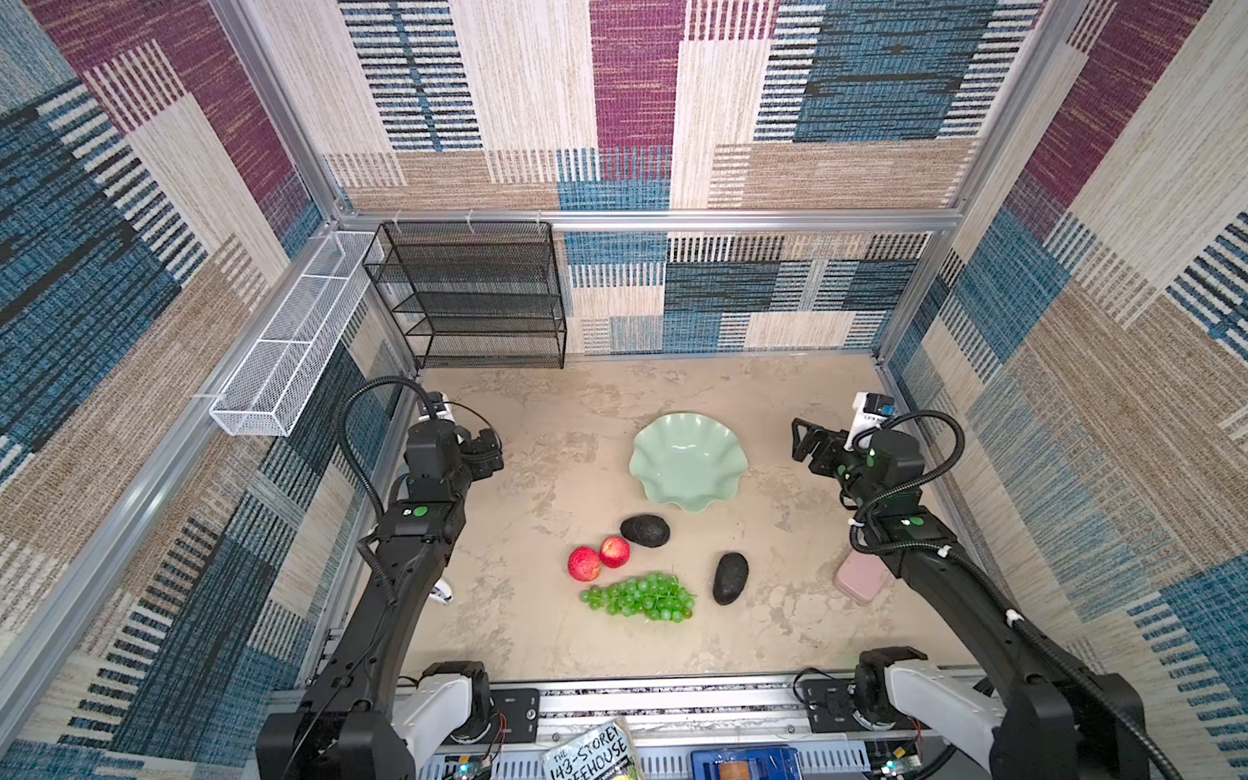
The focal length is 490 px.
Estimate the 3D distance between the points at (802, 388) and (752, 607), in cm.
55.8
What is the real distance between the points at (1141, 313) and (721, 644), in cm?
74.6
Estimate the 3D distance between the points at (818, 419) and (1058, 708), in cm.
75.4
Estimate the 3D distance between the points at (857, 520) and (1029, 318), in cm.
50.1
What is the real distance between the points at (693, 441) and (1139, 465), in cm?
66.2
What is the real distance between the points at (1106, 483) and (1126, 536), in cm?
7.2
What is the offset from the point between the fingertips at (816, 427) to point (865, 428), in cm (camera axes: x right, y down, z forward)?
2.8, -0.3, -11.6
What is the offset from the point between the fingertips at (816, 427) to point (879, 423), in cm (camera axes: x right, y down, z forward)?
4.1, -1.1, -13.2
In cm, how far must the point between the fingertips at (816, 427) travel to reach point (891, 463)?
22.5
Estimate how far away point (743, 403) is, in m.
1.142
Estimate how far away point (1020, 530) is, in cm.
85.0
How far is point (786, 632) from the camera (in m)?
0.828
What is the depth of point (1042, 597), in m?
0.813
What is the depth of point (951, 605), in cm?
52.2
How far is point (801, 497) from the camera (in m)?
0.990
